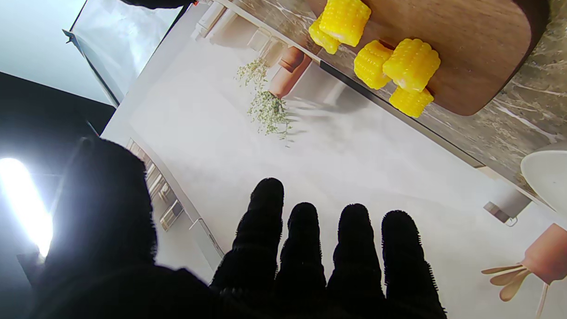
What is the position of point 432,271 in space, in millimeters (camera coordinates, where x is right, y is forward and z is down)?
(310, 519, 233)

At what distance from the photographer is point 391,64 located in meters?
0.243

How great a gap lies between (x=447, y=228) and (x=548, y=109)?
0.393 meters

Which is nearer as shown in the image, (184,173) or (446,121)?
(446,121)

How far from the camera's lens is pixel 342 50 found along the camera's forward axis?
464 millimetres

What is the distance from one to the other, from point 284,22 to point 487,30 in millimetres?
472

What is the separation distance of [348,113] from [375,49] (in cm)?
40.9

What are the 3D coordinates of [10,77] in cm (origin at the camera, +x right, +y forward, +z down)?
(-257.7, 238.0, -77.2)

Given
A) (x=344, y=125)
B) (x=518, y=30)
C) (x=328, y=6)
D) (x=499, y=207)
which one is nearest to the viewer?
(x=518, y=30)

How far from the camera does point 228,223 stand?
0.776m

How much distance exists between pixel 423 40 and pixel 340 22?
0.077 meters

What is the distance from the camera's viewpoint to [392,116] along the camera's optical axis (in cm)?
63.2

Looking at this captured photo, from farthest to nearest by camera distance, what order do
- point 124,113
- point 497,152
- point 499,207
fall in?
point 124,113 → point 499,207 → point 497,152

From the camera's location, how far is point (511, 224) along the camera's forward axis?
481mm

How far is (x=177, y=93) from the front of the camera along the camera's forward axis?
99.9 centimetres

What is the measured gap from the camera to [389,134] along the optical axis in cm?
62.9

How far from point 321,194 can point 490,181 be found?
0.363 meters

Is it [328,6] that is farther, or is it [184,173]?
[184,173]

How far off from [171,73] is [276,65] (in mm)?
494

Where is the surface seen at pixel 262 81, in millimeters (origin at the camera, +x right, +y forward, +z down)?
(-69, 822, -252)

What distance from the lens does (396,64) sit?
0.239 m

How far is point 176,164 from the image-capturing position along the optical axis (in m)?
0.922

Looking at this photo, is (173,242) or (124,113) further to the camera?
(124,113)
